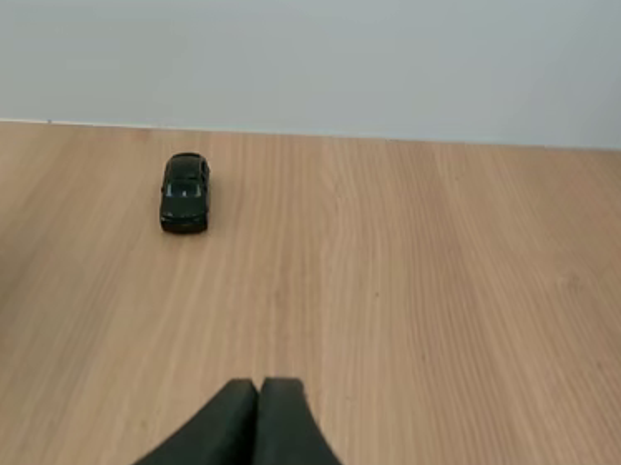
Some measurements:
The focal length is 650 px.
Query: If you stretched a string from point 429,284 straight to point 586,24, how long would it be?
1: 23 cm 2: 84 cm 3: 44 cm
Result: 1
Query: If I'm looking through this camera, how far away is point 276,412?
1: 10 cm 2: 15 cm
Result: 1
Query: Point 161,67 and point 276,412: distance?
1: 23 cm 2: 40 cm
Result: 2
